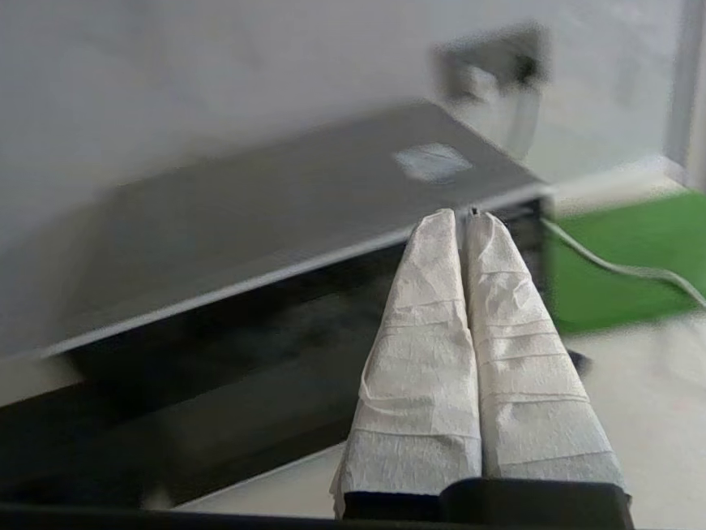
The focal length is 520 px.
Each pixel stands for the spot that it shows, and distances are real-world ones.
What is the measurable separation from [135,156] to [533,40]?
642 mm

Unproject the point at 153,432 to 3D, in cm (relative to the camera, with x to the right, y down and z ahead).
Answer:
(-19.9, 16.8, 54.5)

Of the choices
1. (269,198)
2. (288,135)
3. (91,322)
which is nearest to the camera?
(91,322)

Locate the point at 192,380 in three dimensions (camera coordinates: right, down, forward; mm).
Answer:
(-155, 112, 524)

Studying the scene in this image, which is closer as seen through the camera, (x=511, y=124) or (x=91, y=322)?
(x=91, y=322)

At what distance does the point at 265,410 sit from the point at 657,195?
76.7cm

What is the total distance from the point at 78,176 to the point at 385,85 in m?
0.48

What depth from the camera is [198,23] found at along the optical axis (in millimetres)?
726

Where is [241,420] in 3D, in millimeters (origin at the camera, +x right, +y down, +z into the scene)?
(-116, 162, 562)

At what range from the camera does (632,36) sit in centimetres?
84.1

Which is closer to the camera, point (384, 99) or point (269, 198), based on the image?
point (269, 198)

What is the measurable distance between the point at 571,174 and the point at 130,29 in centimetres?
75.6

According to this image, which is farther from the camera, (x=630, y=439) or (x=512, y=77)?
(x=512, y=77)

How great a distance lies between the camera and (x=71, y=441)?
0.79 meters

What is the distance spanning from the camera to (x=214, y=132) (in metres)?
0.80

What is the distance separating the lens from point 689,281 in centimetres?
70.3

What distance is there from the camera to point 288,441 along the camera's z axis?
589mm

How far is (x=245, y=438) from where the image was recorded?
0.57 meters

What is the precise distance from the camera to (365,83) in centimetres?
80.2

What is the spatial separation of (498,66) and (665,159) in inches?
16.70

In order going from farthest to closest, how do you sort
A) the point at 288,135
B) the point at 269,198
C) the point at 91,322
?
the point at 288,135 > the point at 269,198 > the point at 91,322

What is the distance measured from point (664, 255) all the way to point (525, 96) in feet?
1.13

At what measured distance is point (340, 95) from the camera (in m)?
0.81
